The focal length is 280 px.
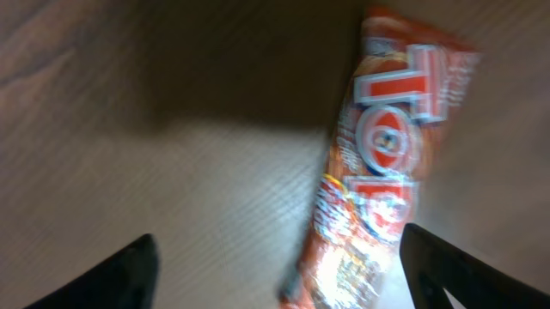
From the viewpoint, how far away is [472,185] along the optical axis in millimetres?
149

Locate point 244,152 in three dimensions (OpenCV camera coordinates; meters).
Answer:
(-0.015, -0.001, 0.147)

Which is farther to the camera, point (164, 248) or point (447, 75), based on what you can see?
point (164, 248)

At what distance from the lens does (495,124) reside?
5.56 inches

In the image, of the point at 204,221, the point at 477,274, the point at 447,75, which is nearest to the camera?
the point at 477,274

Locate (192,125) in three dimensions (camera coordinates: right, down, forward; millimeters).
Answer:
(-42, -14, 145)

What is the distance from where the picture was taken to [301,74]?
137 millimetres

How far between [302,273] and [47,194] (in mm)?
149

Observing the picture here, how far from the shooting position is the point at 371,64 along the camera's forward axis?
129mm

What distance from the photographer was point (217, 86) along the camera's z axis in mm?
140

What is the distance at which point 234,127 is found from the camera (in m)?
0.145

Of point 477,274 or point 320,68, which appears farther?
point 320,68

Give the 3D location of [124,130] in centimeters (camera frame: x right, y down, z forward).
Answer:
(-7.7, -1.2, 14.4)

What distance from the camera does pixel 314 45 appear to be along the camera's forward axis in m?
0.134

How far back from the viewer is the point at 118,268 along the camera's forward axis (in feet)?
0.232

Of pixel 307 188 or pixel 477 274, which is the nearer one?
pixel 477 274

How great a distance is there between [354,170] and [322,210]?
0.028 metres

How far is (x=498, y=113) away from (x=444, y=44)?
4.7 cm

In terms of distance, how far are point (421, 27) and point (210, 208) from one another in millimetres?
139

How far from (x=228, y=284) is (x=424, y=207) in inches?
4.76

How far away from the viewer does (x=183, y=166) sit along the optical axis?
0.150 m

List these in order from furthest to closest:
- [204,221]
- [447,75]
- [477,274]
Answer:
[204,221] → [447,75] → [477,274]

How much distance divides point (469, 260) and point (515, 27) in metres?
0.125
